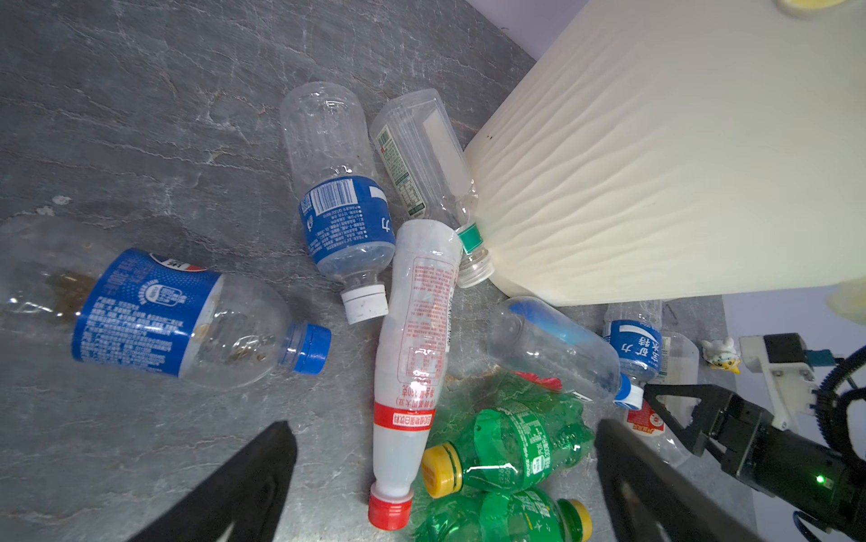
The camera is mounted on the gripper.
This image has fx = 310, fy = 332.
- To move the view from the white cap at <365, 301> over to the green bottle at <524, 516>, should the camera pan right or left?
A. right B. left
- A. right
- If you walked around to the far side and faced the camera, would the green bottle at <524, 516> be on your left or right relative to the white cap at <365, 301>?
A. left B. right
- A. left
